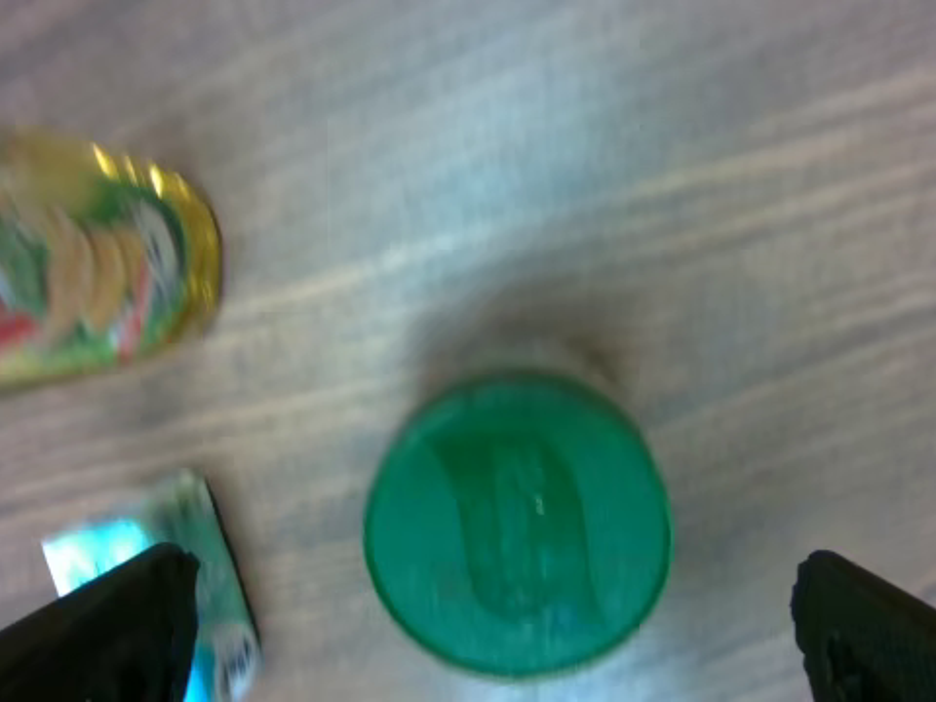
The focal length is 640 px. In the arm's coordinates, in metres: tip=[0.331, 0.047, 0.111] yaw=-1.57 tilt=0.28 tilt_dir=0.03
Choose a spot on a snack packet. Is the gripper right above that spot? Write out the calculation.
Snack packet: pixel (57, 240)
Going straight down, the gripper lands at: (510, 495)
Error right in the image ≈ -0.100 m
Error up in the image ≈ 0.050 m
Image right, in the arm's axes = (cos(yaw), sin(yaw)) = (cos(-1.57), sin(-1.57)) = (0.001, -1.000)
Image up, in the arm's axes = (-sin(yaw), cos(yaw)) = (1.000, 0.001)
Move = error right · image right + error up · image up = -0.100 · (0.001, -1.000) + 0.050 · (1.000, 0.001) = (0.050, 0.100) m
New position = tip + move = (0.331, 0.047) + (0.050, 0.100) = (0.381, 0.147) m
Length of the move = √(0.050² + 0.100²) = 0.112 m
Lined up (within 0.02 m)? 0.112 ≥ 0.02, so no
